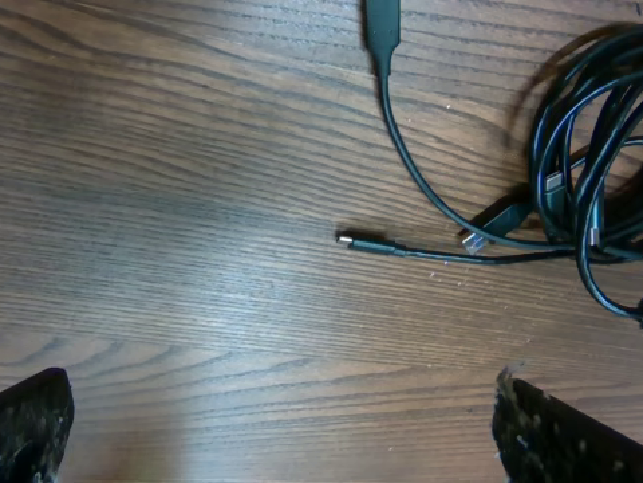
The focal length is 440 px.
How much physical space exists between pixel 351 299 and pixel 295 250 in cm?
4.8

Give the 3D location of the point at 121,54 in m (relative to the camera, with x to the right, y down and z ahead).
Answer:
(-0.080, -0.075, 0.168)

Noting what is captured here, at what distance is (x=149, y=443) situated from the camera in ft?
0.897

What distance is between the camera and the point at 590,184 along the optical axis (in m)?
0.205

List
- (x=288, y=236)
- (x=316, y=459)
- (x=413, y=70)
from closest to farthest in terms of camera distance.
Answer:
(x=413, y=70) < (x=288, y=236) < (x=316, y=459)

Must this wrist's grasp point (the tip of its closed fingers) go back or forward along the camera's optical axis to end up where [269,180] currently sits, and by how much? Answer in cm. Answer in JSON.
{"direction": "forward", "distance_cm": 11.2}

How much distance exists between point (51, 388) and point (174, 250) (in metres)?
0.134

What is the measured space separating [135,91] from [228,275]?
0.327ft

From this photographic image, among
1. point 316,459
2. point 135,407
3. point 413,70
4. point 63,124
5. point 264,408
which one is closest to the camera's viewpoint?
point 63,124

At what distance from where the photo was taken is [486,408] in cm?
32.6

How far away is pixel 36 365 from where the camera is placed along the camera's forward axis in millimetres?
228

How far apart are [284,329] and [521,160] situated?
0.157 meters

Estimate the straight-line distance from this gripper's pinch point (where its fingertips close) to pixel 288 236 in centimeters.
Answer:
13.4

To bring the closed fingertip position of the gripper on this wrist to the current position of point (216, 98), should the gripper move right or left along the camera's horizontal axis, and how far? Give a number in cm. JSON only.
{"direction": "left", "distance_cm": 3.7}

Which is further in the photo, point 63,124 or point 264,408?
point 264,408

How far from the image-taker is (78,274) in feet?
0.683

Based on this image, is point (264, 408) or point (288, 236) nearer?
point (288, 236)

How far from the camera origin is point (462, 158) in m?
0.224

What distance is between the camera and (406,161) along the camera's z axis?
0.704 ft

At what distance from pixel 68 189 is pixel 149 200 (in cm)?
3.5

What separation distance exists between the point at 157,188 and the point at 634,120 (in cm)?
21.4

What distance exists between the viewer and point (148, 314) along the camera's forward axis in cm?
22.8

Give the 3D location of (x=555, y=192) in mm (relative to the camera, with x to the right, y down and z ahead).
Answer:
(112, -24, 217)

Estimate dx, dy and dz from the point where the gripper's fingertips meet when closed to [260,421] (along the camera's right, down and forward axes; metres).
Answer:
(-0.032, 0.085, 0.190)

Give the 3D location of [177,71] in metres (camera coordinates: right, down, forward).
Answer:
(-0.060, -0.070, 0.176)

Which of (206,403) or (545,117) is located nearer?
(545,117)

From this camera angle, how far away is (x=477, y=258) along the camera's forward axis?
0.832 feet
